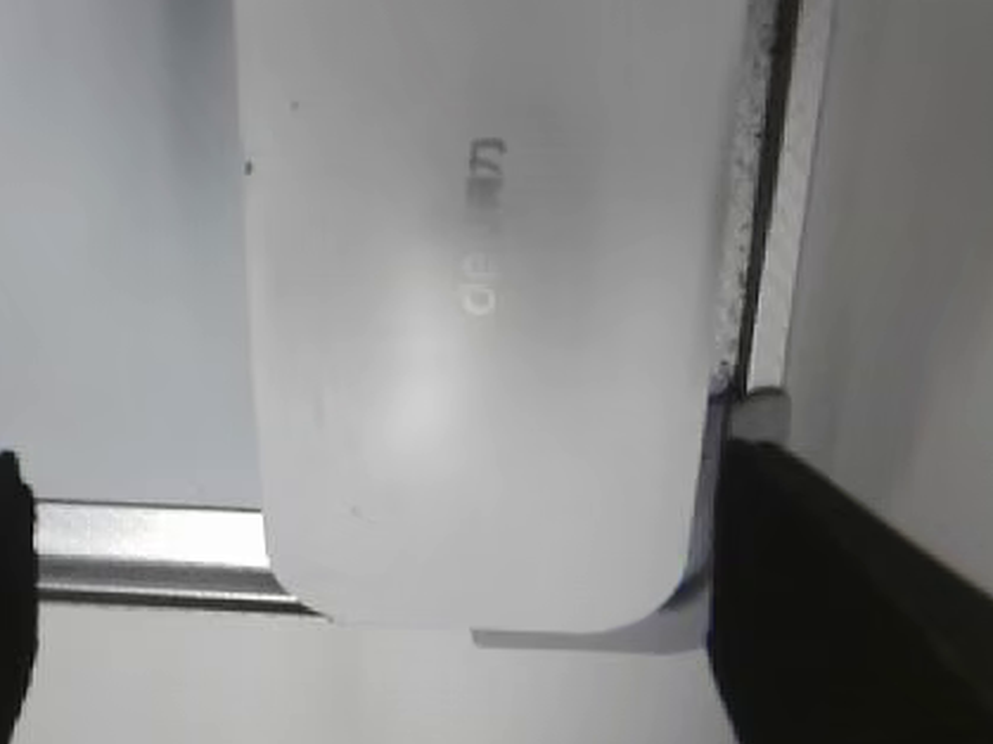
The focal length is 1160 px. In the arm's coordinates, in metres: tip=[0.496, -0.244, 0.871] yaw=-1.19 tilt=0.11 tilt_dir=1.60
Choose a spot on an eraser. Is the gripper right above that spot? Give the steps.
Eraser: at (482, 183)
Going straight down, the gripper lands at: (398, 316)
Error right in the picture ≈ 0.011 m
Error up in the picture ≈ 0.020 m
Picture right, in the arm's axes = (cos(yaw), sin(yaw)) = (cos(-1.19), sin(-1.19)) = (0.372, -0.928)
Picture up, in the arm's axes = (-sin(yaw), cos(yaw)) = (0.928, 0.372)
Move = error right × picture right + error up × picture up = 0.011 × (0.372, -0.928) + 0.020 × (0.928, 0.372) = (0.023, -0.003) m
New position = tip + move = (0.496, -0.244) + (0.023, -0.003) = (0.519, -0.247) m
Length of the move = √(0.023² + (-0.003)²) = 0.023 m
Lined up (within 0.02 m)? 0.023 ≥ 0.02, so no
